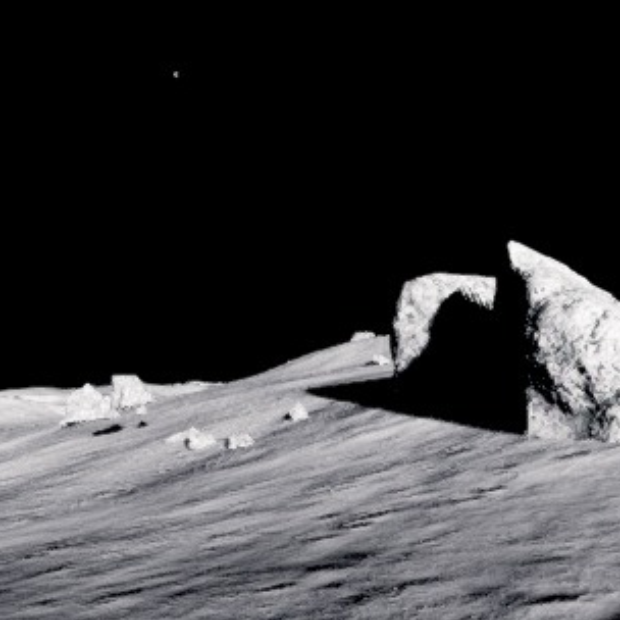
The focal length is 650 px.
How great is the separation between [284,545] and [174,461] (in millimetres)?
25034

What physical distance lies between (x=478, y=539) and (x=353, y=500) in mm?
6608

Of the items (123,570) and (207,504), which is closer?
(123,570)

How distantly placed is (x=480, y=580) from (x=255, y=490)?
49.1ft

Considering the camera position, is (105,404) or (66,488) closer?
(66,488)

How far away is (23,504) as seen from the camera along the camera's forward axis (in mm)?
35631

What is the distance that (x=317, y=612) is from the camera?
1008 cm

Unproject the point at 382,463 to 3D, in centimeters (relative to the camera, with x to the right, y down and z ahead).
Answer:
(275, 602, 2415)

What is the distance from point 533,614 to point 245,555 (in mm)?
8024

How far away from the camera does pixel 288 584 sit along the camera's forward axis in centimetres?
1192

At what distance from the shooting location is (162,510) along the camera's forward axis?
80.3 feet

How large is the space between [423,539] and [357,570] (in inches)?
86.0

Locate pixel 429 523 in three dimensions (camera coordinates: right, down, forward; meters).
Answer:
(2.85, 5.18, 14.99)

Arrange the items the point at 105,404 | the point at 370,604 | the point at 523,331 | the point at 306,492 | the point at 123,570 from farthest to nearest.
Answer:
the point at 105,404, the point at 523,331, the point at 306,492, the point at 123,570, the point at 370,604

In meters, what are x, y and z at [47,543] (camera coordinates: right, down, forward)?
(-9.41, 8.51, 22.35)

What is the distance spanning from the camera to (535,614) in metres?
8.74

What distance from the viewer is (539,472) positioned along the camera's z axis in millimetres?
18186

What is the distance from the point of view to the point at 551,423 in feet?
73.3

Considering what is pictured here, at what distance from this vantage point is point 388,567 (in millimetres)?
12021

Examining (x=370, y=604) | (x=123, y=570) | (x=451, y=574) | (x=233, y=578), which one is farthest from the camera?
(x=123, y=570)

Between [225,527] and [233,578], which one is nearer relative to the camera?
[233,578]

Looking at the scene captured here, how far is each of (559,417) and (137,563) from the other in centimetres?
1464

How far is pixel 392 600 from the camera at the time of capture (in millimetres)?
10150
